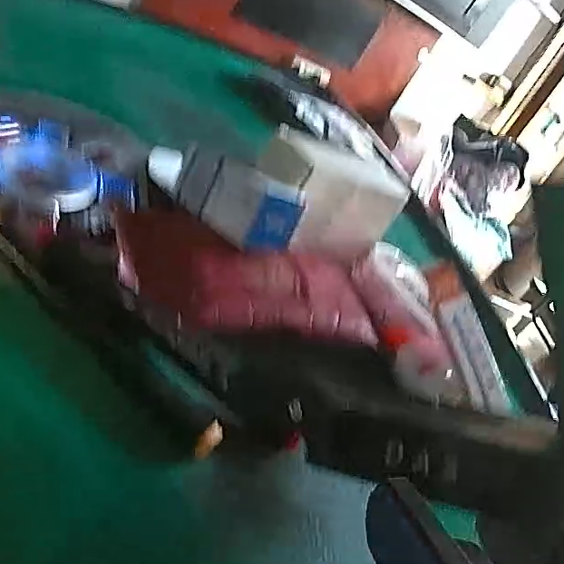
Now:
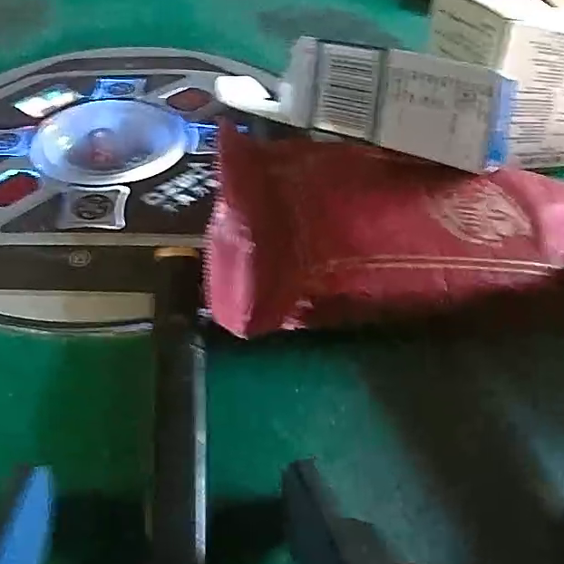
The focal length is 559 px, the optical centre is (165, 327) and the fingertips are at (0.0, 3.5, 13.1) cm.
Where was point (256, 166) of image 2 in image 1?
[135, 222]
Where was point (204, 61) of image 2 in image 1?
[113, 126]
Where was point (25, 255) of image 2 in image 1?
out of view
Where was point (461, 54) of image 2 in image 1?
[277, 176]
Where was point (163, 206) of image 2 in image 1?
[82, 231]
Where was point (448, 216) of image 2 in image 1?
[250, 272]
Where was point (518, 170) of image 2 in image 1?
[301, 254]
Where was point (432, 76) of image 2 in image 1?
[249, 187]
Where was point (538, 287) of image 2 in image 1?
[298, 323]
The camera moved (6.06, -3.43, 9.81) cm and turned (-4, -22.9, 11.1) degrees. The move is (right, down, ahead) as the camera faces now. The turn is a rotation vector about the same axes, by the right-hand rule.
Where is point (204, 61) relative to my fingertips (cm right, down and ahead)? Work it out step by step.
Match in image 1: (113, 126)
Lens distortion: too large to triangulate
Depth by eye ≈ 26.5 cm
Right of the camera ≈ 2.0 cm
Down from the camera ≈ -13.8 cm
Offset = (right, down, depth) - fingertips = (2.0, -13.8, 26.5) - (0.0, 3.5, 13.1) = (2.0, -17.3, 13.4) cm
If I closed now, would that point be between the fingertips? no
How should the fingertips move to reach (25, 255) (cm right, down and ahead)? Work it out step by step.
Match in image 1: out of view, so can't triangulate
Depth by eye ≈ 17.6 cm
Right of the camera ≈ -4.5 cm
Down from the camera ≈ -2.4 cm
Offset = (right, down, depth) - fingertips = (-4.5, -2.4, 17.6) - (0.0, 3.5, 13.1) = (-4.5, -5.9, 4.5) cm
If I closed now, would that point be between the fingertips? no
